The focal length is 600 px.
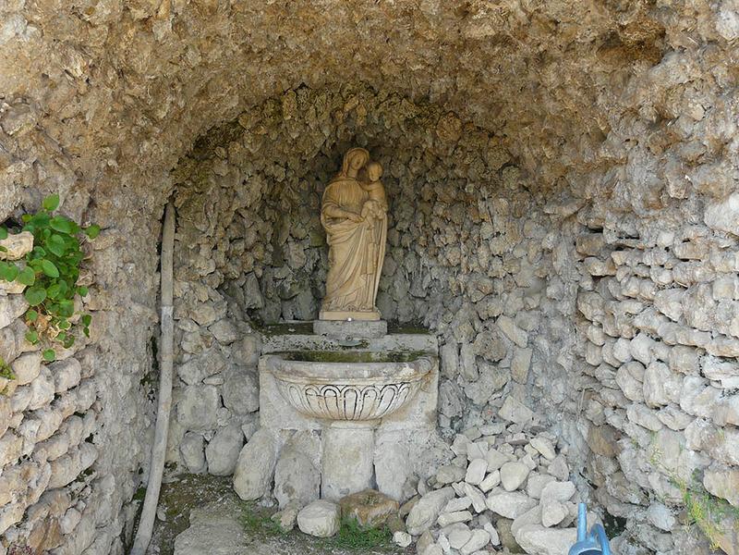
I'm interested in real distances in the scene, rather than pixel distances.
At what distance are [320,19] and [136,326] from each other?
2102 mm

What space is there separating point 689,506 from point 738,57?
179 cm

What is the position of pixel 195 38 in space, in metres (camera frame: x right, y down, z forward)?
(-0.88, -1.21, 3.04)

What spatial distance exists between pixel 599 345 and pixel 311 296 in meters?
2.61

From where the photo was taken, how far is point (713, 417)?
2.39 metres

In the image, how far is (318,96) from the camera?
170 inches

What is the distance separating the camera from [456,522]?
3578mm

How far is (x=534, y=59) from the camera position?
3.17 m

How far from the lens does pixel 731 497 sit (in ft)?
7.43

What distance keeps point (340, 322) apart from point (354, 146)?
5.04ft

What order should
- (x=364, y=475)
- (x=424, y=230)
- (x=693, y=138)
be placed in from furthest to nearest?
(x=424, y=230), (x=364, y=475), (x=693, y=138)

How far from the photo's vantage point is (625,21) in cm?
259

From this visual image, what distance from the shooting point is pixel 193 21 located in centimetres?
295

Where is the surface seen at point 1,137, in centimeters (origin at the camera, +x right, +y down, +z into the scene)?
(-138, -53, 225)

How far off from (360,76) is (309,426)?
2.46 metres

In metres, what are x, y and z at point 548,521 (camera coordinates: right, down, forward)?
(0.97, 1.32, 3.24)

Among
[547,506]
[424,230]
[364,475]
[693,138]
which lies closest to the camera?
[693,138]

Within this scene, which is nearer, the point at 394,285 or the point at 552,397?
the point at 552,397

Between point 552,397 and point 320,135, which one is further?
point 320,135

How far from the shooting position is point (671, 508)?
2.75 meters

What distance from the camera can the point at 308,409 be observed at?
3932 millimetres

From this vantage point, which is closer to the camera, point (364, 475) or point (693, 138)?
point (693, 138)

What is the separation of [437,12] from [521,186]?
57.0 inches
